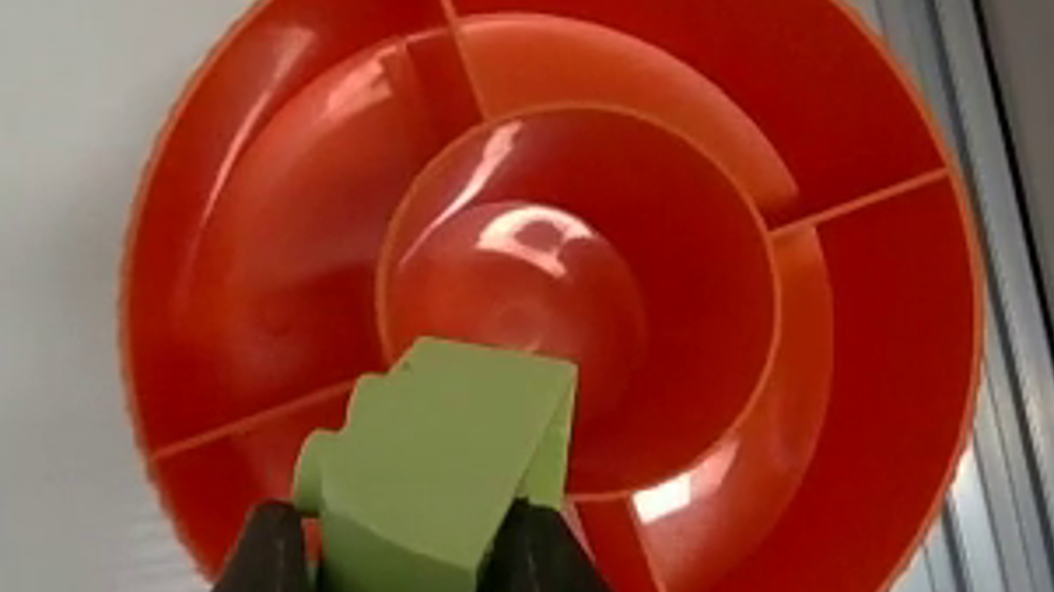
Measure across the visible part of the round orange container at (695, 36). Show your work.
True size: about 14.7 cm
Edges: (149, 167), (977, 362)
Apparent size = sqrt((977 - 149)^2 + (362 - 167)^2) = 851 px
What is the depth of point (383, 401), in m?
0.135
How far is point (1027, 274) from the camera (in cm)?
35.8
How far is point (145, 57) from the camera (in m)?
0.328
